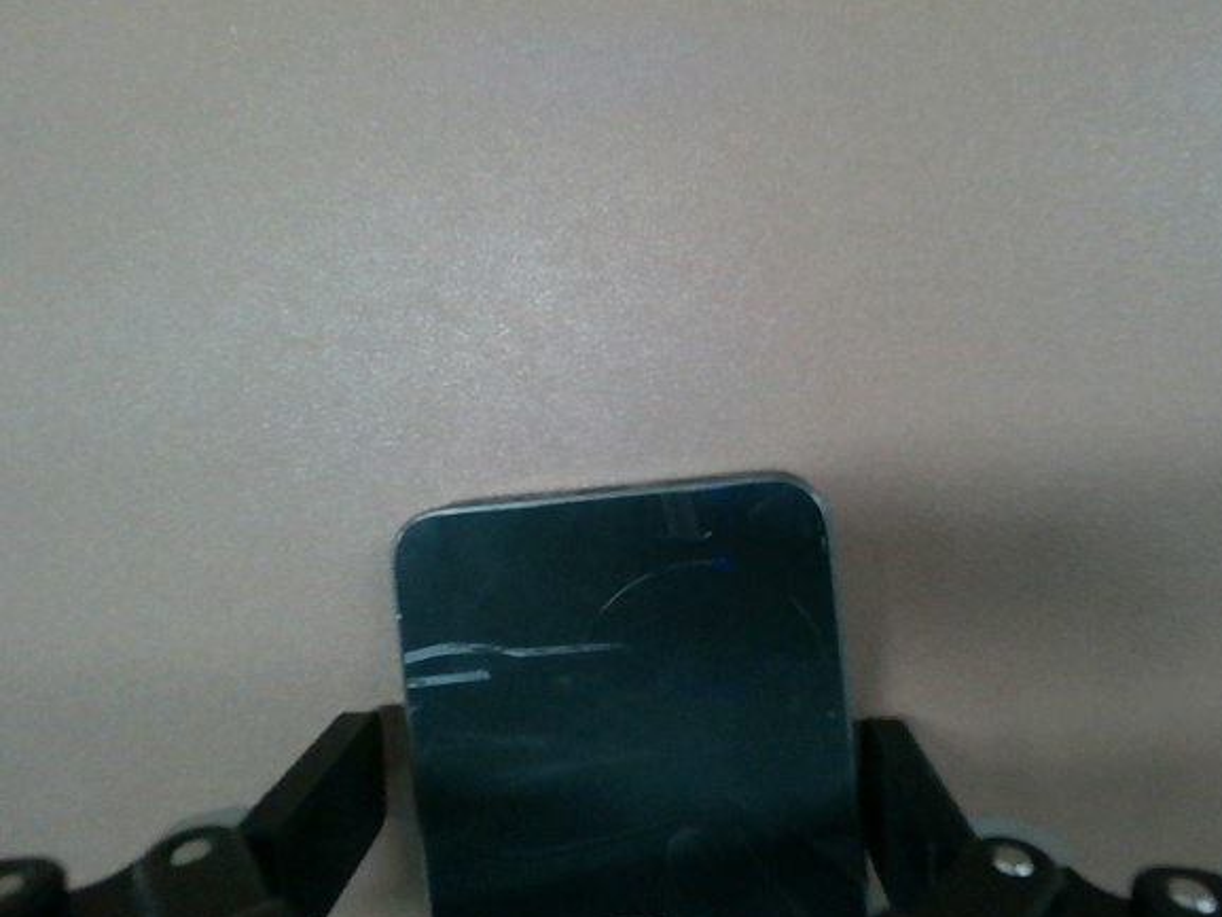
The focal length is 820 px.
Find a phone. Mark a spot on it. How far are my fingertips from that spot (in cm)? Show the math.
Where the fingertips would meet: pixel (629, 737), depth: about 16.4 cm
Phone: pixel (627, 699), depth: about 13.6 cm
Ahead = object depth - fingertip depth = 13.6 - 16.4 = -2.8 cm
Right of the fingertips: about 0.2 cm
Down from the fingertips: about -1.6 cm
Total distance = sqrt(ahead^2 + right^2 + down^2) = sqrt((-2.8)^2 + 0.2^2 + (-1.6)^2) = 3.2 cm
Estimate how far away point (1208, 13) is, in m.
0.142
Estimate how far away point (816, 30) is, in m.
0.147
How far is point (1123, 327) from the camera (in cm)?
14.3
